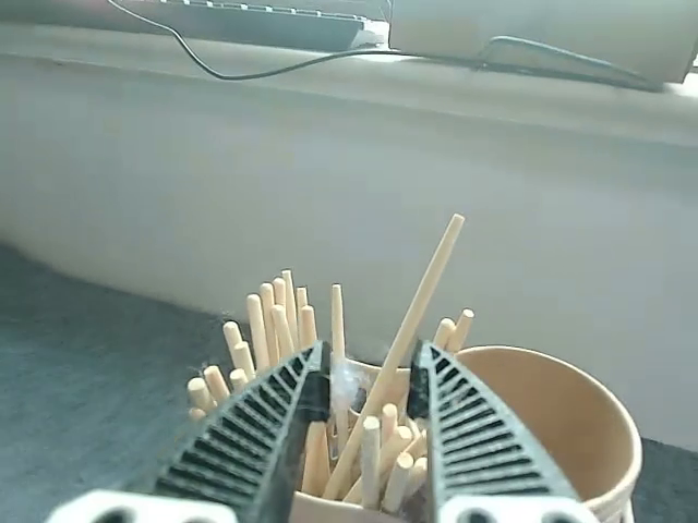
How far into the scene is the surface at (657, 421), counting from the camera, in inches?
15.5 in
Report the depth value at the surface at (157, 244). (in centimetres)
51.9 cm
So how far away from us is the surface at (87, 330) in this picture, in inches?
19.3 in
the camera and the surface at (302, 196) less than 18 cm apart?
nope
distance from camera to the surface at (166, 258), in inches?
20.6 in
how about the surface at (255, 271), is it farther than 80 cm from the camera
nope
